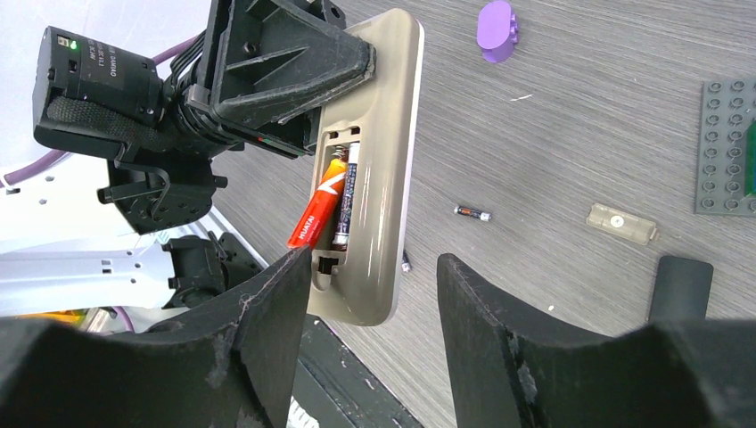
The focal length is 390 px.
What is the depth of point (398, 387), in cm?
45.0
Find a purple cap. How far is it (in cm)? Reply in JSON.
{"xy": [497, 26], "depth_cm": 45.1}
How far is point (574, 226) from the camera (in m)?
0.398
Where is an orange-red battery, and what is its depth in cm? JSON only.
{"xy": [324, 201], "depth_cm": 15.7}
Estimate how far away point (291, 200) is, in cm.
58.8
